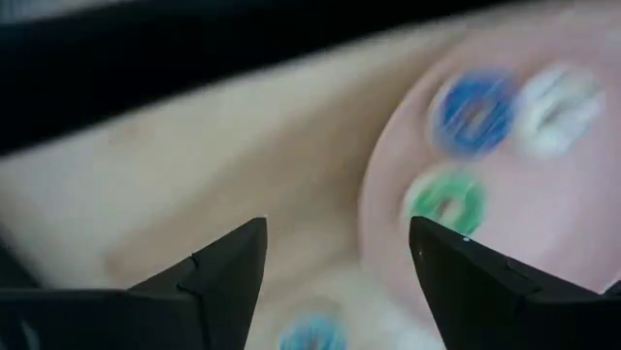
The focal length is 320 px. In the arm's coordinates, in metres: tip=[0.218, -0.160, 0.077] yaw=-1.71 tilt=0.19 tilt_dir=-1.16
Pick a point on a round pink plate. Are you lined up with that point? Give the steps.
Round pink plate: pixel (572, 242)
Where the gripper would land: (302, 167)
Error right in the image ≈ 0.201 m
Error up in the image ≈ -0.059 m
Image right, in the arm's axes = (cos(yaw), sin(yaw)) = (cos(-1.71), sin(-1.71)) = (-0.139, -0.990)
Image up, in the arm's axes = (-sin(yaw), cos(yaw)) = (0.990, -0.139)
Move = error right × image right + error up × image up = 0.201 × (-0.139, -0.990) + (-0.059) × (0.990, -0.139) = (-0.086, -0.191) m
Goal = tip + move = (0.218, -0.160) + (-0.086, -0.191) = (0.132, -0.351) m
Distance to move = √((-0.086)² + (-0.191)²) = 0.209 m
Lined up (within 0.02 m)? 0.209 ≥ 0.02, so no
